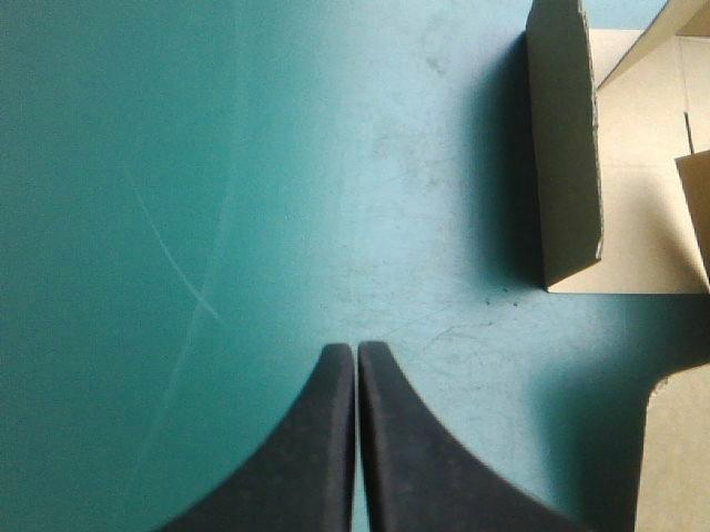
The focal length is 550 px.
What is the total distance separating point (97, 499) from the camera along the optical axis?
0.947 ft

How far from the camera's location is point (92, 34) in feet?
1.12

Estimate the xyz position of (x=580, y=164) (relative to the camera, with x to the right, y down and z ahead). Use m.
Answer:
(0.112, -0.036, 0.270)

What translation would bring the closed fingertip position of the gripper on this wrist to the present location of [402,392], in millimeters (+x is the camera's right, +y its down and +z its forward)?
(7, -5, -27)

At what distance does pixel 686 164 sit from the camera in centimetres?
33.5

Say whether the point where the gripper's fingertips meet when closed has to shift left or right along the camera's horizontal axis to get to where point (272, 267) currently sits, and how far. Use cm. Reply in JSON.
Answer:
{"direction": "left", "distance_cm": 4.8}

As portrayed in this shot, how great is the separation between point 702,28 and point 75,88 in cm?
40.4

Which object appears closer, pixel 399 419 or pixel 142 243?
pixel 399 419

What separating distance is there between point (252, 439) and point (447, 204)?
0.582 feet

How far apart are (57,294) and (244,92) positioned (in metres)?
0.16

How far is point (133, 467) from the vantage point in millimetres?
293

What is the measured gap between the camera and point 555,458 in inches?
12.37

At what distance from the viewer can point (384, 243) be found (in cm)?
33.0

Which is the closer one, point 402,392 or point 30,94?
point 402,392

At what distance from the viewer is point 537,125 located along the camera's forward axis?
0.34m

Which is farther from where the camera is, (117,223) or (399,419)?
(117,223)

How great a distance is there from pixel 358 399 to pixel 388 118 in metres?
0.27

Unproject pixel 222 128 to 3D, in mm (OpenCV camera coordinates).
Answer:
(-79, -68, 336)

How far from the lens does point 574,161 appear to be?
0.28 meters

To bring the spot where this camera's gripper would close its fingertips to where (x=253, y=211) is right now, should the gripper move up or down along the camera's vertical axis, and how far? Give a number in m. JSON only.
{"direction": "up", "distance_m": 0.048}

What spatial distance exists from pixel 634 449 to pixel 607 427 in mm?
19

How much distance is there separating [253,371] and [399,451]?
0.804 ft

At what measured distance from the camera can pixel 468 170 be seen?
34.4cm

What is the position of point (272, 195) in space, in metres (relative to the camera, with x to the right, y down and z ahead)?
(-0.047, -0.026, 0.330)

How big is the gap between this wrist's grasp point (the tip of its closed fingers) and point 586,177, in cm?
18.8
